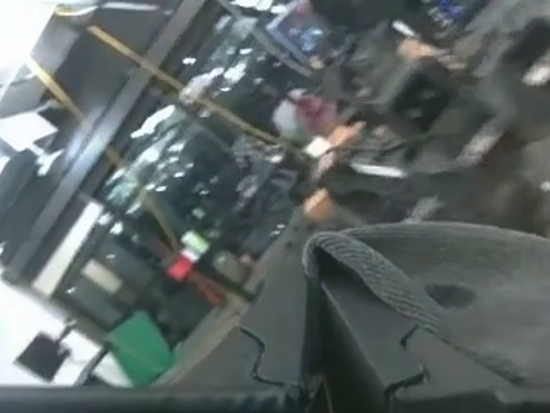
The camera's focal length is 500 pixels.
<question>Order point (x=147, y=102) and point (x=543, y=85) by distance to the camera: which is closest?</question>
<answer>Point (x=543, y=85)</answer>
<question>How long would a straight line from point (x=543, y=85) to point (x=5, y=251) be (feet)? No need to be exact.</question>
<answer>17 feet</answer>
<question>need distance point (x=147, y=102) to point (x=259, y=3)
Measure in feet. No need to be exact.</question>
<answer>4 feet</answer>
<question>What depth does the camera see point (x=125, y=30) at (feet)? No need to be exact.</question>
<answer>14 feet</answer>
